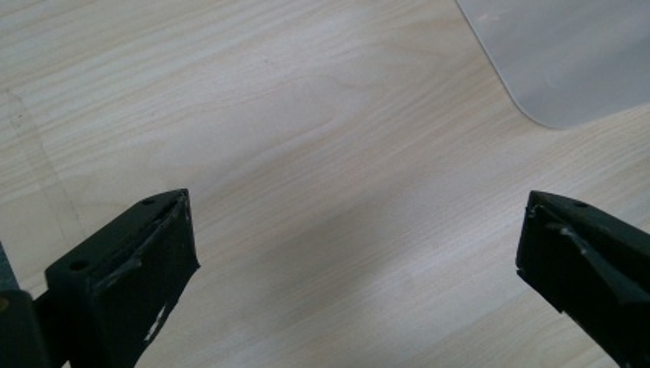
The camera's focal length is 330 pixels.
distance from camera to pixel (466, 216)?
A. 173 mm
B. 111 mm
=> A
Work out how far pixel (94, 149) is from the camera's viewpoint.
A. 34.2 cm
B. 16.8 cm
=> B
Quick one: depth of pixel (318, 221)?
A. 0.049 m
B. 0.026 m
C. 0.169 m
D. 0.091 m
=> C
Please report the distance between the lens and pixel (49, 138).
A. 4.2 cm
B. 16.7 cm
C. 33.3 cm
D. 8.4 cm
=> B
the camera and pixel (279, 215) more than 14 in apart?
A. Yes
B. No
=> B
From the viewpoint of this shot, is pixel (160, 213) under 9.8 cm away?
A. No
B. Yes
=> B
